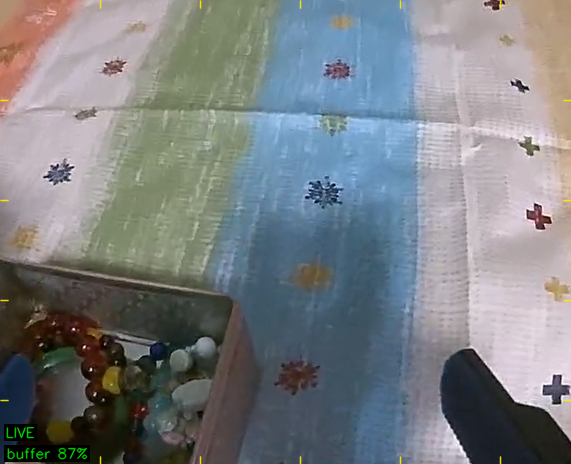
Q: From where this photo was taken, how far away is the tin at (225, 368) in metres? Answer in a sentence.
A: The tin at (225, 368) sits about 0.188 m away.
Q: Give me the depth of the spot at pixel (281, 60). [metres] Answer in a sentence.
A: I'd estimate 0.386 m.
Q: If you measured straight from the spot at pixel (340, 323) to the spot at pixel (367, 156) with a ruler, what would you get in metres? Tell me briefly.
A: Just about 0.119 m.
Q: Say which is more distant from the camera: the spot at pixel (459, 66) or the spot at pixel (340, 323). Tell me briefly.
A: Probably the spot at pixel (459, 66).
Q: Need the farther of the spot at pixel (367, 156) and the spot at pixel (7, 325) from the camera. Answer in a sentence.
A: The spot at pixel (367, 156) is the farther one.
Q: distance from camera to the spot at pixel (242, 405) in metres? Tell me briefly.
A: Looks like 0.216 m.
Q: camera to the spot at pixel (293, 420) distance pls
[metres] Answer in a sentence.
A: I'd estimate 0.235 m.
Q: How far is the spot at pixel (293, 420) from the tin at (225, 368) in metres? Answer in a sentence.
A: It comes to 0.068 m.
